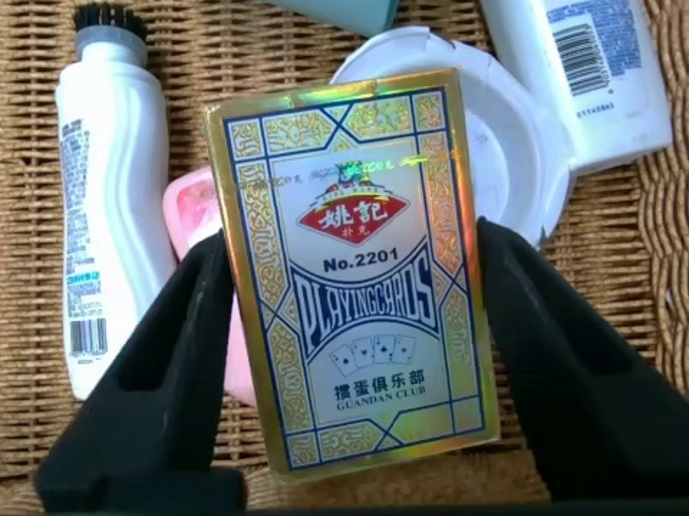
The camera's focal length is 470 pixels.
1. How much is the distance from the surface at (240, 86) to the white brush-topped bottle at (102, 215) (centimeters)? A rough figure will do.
8 centimeters
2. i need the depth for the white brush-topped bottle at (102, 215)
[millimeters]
155 millimeters
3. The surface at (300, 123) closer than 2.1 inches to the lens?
No
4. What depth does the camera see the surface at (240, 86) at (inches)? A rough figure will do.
8 inches
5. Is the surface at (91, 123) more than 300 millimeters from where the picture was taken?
No
